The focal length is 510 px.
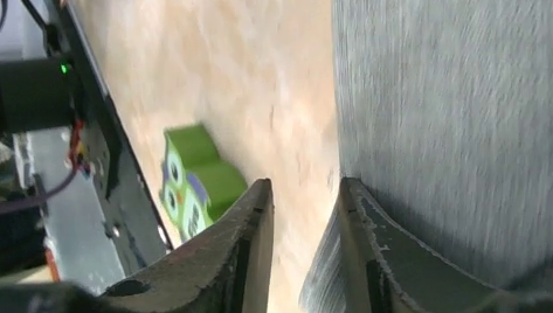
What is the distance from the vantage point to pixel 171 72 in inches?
10.90

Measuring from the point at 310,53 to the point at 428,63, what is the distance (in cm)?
5.5

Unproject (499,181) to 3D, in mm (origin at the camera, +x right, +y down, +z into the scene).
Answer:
(47, 5, 104)

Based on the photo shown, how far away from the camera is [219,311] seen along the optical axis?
70 millimetres

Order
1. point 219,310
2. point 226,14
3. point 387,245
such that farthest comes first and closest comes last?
point 226,14 > point 387,245 > point 219,310

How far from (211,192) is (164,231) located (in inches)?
5.47

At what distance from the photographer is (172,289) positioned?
0.076 metres

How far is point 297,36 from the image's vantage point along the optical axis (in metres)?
0.167

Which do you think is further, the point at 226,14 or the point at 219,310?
the point at 226,14

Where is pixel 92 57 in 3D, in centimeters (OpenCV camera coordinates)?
(-14.9, -8.1, 42.2)

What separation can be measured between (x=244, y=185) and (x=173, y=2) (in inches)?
4.03

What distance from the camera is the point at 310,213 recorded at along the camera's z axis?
0.602 ft

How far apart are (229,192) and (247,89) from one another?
46mm

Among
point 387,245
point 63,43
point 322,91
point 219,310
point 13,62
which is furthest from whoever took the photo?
point 63,43

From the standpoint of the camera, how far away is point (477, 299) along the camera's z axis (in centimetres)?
6.7

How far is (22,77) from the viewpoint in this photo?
416 mm

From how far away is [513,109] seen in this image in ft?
0.320

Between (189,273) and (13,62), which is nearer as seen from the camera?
(189,273)

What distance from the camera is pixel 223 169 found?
230 mm

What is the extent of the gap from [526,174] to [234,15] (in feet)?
0.456

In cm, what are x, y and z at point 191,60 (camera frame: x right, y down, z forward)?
(-4.1, -4.8, 25.0)

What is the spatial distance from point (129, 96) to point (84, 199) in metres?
0.221
